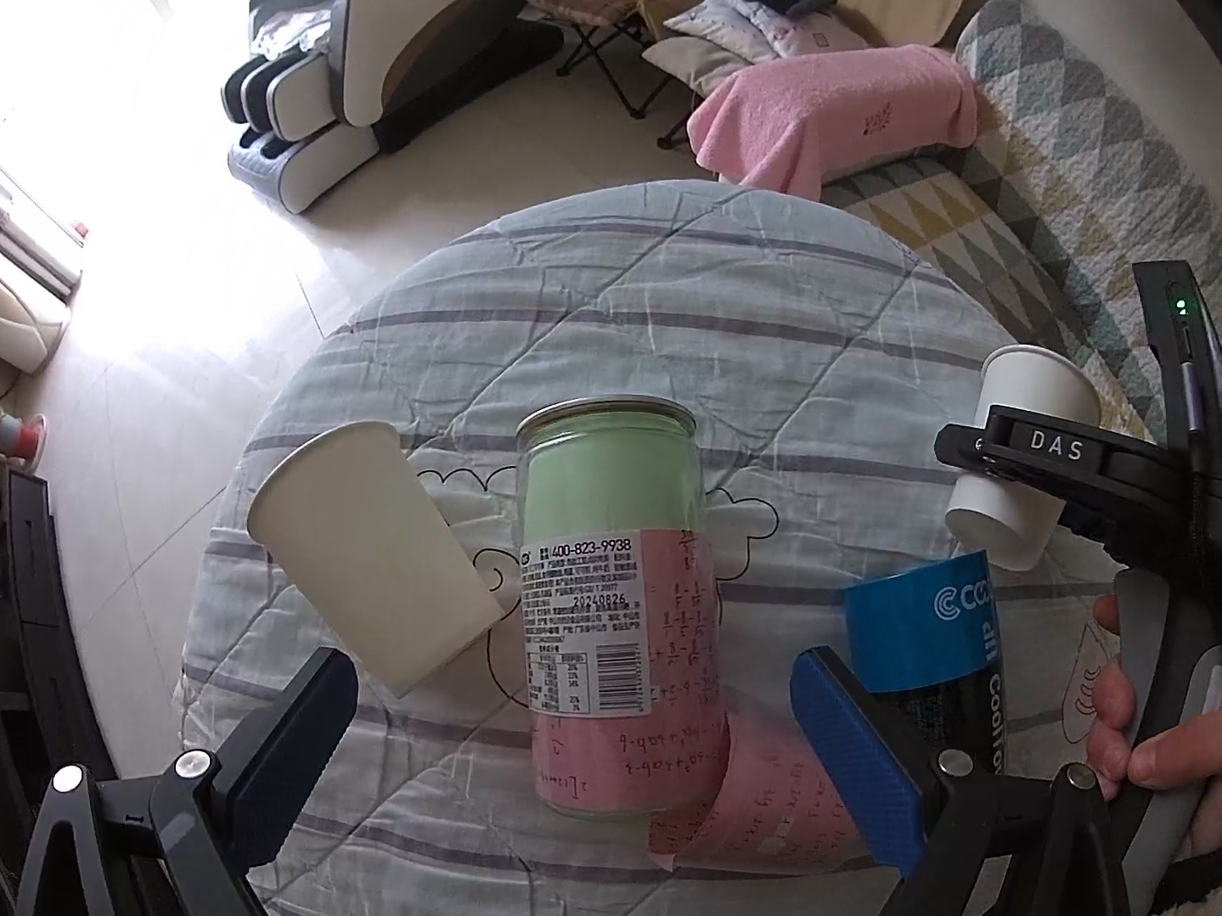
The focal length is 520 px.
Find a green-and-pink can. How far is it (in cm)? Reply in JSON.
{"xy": [616, 564], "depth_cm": 14.8}
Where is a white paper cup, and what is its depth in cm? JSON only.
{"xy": [343, 514], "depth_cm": 16.3}
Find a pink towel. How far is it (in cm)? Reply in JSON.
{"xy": [791, 124], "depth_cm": 50.2}
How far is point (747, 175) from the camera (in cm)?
59.7
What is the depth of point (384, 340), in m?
0.246
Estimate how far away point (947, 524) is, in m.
0.184
